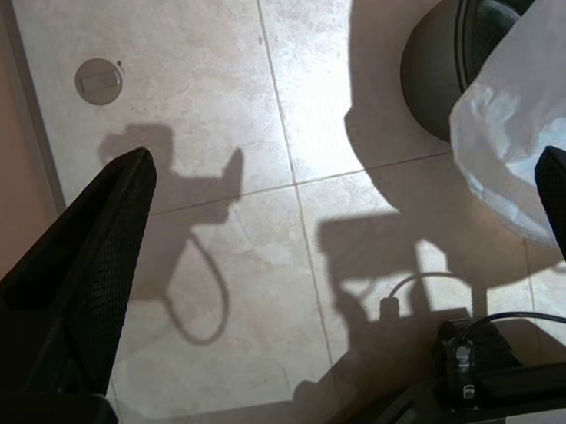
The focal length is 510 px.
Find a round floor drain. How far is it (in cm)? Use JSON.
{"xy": [98, 81], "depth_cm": 64.6}
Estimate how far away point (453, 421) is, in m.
0.47
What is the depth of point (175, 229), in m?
0.68
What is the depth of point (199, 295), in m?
0.69
